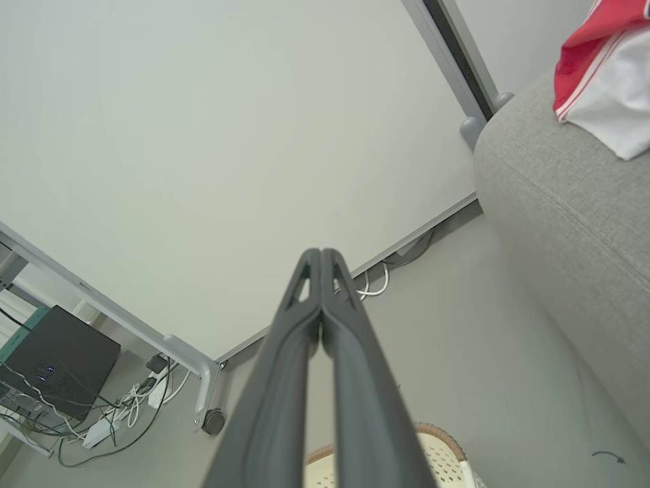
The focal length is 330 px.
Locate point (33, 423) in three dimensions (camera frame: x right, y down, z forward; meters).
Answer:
(-1.431, 0.883, 1.549)

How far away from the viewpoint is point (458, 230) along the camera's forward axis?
836 mm

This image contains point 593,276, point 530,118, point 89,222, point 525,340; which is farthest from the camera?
point 89,222

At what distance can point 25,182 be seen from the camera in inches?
27.31

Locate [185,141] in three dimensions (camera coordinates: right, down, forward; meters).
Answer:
(-0.284, -0.207, 0.669)

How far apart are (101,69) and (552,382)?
36.16 inches

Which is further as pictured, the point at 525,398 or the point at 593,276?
the point at 525,398

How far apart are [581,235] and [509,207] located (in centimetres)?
11.0

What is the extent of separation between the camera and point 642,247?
0.199m

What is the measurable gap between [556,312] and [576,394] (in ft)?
0.678

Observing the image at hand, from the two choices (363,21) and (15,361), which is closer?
(363,21)

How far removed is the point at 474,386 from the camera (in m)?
0.552

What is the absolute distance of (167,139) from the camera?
66.5 centimetres

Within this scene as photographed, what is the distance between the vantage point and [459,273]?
0.739 m

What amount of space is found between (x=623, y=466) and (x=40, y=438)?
2.468 metres

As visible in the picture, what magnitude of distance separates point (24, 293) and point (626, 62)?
2618 millimetres

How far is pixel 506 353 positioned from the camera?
55.5cm

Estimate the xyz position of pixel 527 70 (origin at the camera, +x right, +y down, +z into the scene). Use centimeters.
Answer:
(39.4, -33.7, 63.3)

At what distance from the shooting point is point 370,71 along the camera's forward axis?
620 mm

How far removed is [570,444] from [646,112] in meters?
0.422

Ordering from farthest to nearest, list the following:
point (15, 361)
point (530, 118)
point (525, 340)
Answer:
point (15, 361) → point (525, 340) → point (530, 118)

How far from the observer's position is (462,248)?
78.8 cm

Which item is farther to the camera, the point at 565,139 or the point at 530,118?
the point at 530,118
